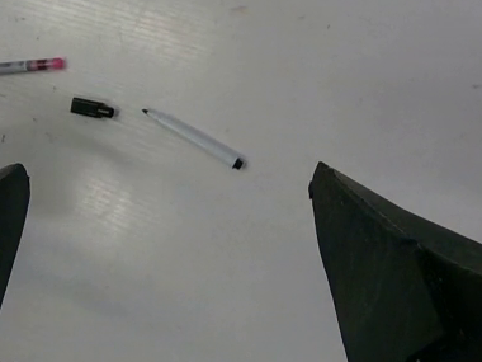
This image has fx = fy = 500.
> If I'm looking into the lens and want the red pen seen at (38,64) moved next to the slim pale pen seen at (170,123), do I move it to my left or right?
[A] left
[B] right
[A]
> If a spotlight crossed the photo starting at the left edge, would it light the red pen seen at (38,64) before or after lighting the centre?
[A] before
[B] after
[A]
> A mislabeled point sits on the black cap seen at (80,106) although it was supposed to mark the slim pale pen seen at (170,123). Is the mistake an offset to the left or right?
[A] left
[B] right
[A]
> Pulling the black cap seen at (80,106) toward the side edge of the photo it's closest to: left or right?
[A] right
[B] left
[B]
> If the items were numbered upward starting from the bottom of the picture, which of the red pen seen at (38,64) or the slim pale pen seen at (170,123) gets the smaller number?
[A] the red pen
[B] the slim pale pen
[B]
